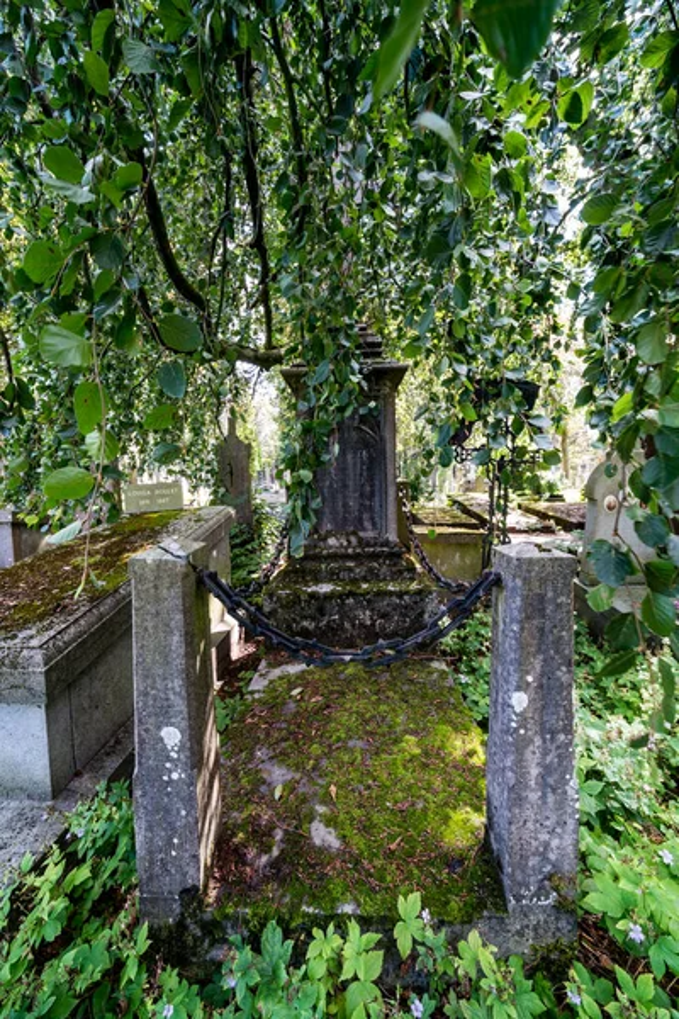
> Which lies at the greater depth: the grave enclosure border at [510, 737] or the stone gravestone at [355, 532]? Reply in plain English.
As for the grave enclosure border at [510, 737] and the stone gravestone at [355, 532], the farther away is the stone gravestone.
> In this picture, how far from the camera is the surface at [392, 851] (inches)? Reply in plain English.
The distance from the camera to the surface at [392, 851] is 53.3 in.
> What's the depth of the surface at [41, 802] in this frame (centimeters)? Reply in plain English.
Seen from the camera, the surface at [41, 802] lies at a depth of 157.2 cm.
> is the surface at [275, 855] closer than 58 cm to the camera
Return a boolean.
false
